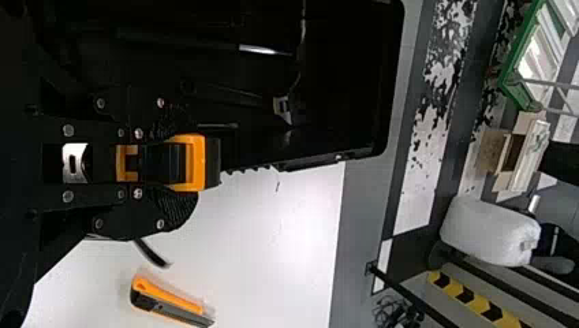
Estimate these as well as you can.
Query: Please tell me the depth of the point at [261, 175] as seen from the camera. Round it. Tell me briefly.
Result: Depth: 0.5 metres.
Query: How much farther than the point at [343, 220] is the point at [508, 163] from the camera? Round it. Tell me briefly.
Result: Approximately 0.7 metres.
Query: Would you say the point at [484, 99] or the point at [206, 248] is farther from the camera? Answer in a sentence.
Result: It's the point at [484, 99].
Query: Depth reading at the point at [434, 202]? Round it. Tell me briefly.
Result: Roughly 2.2 metres.
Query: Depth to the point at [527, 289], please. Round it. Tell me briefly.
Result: Depth: 2.2 metres.
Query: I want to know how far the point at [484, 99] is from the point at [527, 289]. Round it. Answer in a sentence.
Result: They're about 1.4 metres apart.
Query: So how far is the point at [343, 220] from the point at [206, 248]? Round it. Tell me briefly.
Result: 1.4 metres
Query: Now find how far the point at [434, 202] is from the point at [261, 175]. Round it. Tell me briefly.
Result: Close to 2.1 metres.
